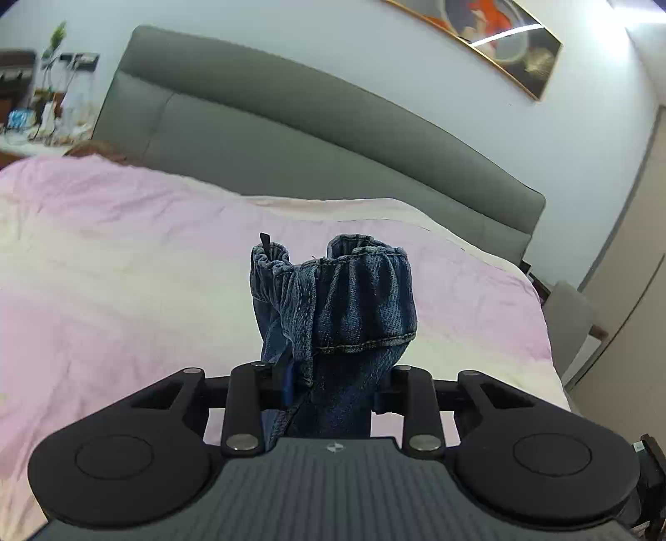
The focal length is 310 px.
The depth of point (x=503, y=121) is 119.4 cm.
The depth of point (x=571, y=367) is 151.4 cm.
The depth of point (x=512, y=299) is 101.5 cm.
